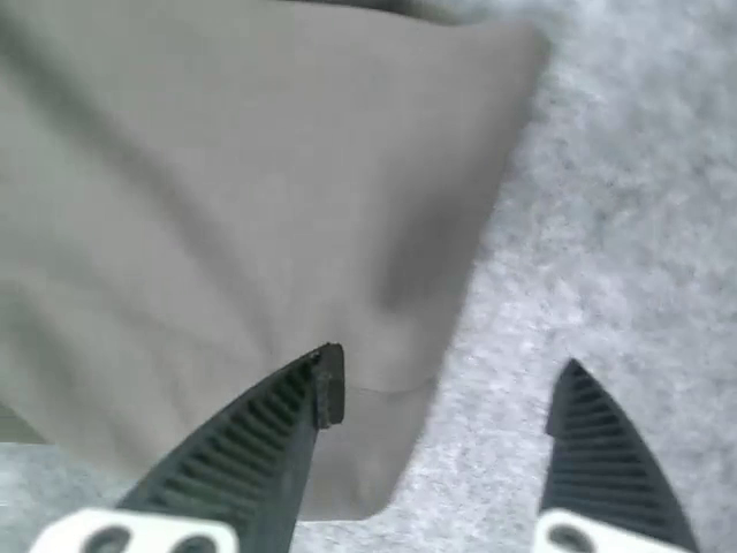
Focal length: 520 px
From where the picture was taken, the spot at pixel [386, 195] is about 6.2 inches away.
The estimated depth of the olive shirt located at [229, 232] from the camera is 6.5 inches.
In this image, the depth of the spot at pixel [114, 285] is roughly 7.0 inches.
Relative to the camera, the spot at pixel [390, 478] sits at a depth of 7.8 inches.
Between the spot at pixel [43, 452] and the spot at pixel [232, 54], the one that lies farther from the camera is the spot at pixel [43, 452].
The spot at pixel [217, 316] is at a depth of 7.0 inches.
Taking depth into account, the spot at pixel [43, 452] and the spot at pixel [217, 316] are 3.7 inches apart.
